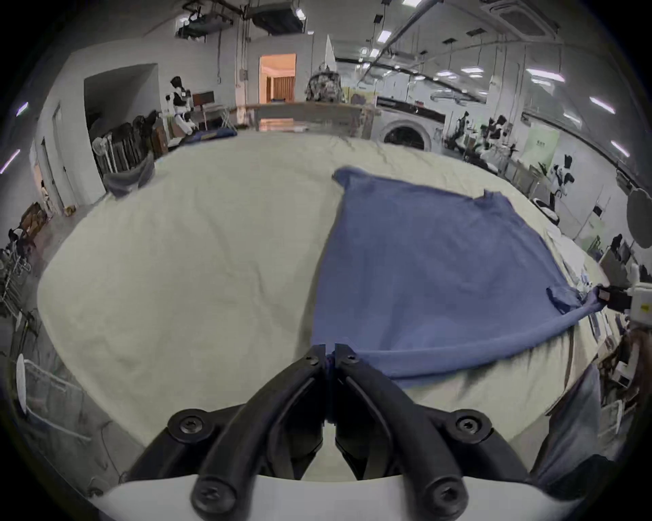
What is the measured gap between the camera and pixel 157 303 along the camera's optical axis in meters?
0.171

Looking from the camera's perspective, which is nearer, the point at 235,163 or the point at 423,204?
the point at 423,204

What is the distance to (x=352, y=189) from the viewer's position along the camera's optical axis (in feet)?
1.186

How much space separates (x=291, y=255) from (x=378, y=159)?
51.1 centimetres

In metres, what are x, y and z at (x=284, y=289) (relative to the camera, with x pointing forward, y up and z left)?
(0.212, -0.032, 0.046)

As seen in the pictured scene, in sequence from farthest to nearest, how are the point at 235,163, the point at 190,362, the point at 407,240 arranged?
the point at 235,163 > the point at 407,240 > the point at 190,362

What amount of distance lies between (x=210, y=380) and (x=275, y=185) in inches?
13.93

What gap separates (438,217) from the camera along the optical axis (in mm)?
340

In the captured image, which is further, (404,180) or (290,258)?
(404,180)

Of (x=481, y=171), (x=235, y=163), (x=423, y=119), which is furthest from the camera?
(x=423, y=119)

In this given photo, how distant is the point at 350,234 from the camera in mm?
280

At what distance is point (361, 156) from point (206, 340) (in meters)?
0.639

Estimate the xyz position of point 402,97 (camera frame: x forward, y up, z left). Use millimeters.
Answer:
(1041, 1233, -572)

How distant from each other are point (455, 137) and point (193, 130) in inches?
282.49

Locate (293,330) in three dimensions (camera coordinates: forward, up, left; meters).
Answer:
(0.182, -0.069, 0.032)

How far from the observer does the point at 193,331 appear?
16.2 centimetres

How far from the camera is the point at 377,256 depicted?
24.8 centimetres

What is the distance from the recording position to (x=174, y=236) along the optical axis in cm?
24.5

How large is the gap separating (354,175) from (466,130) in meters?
7.206

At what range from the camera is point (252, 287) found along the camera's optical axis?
0.207 metres

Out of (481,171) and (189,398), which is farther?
(481,171)

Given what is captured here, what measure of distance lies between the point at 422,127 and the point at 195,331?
5.673 ft

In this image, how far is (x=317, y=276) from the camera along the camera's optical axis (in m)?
0.229
